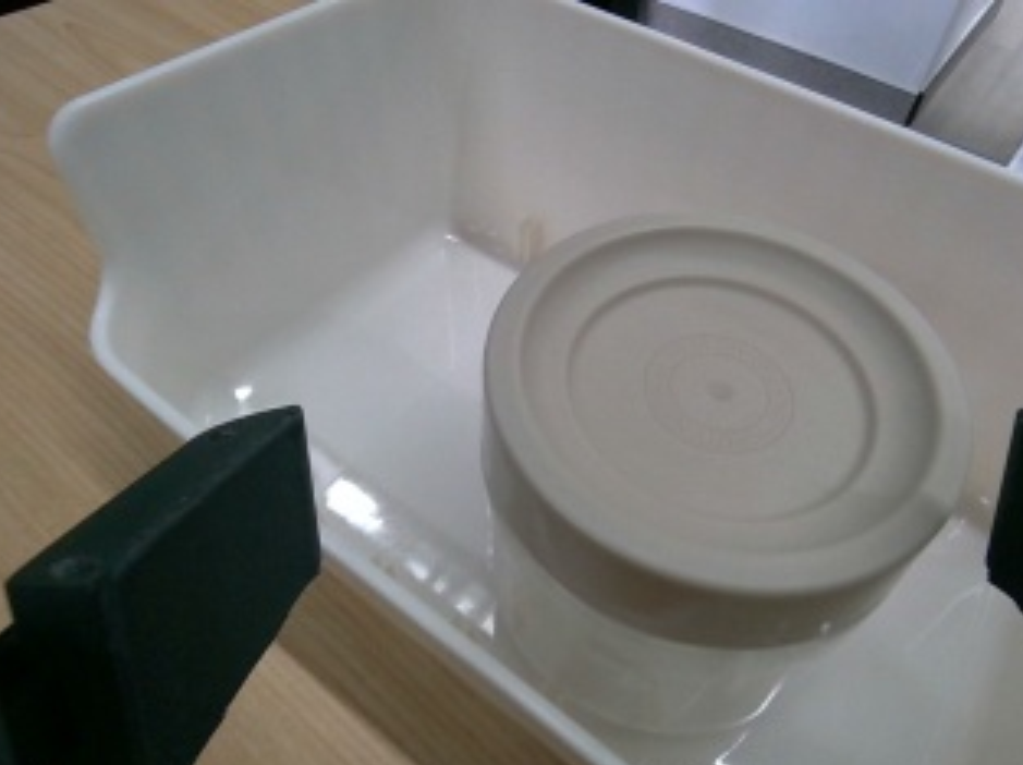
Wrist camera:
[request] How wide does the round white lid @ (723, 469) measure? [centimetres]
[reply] 7.3 cm
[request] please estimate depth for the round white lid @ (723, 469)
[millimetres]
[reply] 108 mm
